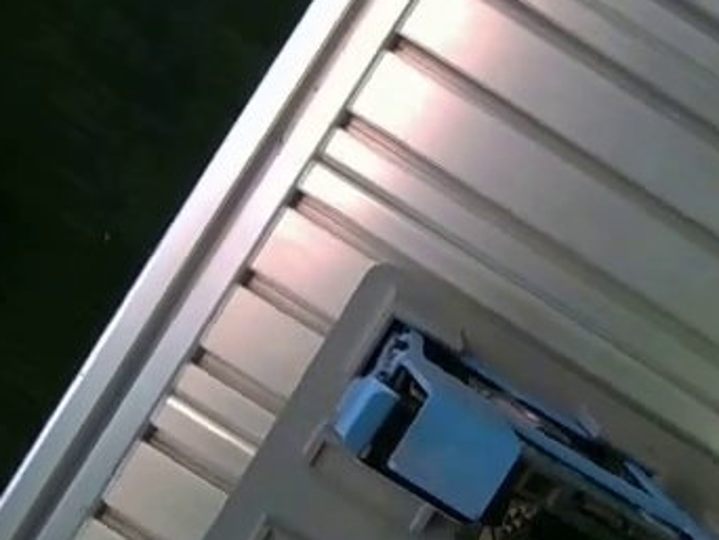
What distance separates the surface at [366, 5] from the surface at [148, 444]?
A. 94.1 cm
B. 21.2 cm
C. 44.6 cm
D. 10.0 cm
B
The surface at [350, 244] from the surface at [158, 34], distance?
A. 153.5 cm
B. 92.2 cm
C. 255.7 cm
B
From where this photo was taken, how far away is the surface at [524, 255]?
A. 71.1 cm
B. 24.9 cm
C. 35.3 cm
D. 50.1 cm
C
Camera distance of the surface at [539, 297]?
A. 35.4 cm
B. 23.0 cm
A
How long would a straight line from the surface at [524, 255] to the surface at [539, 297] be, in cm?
1.9 cm.
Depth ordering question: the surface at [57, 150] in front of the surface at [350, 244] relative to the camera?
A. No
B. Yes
A
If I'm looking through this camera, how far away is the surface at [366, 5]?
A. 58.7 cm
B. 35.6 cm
B
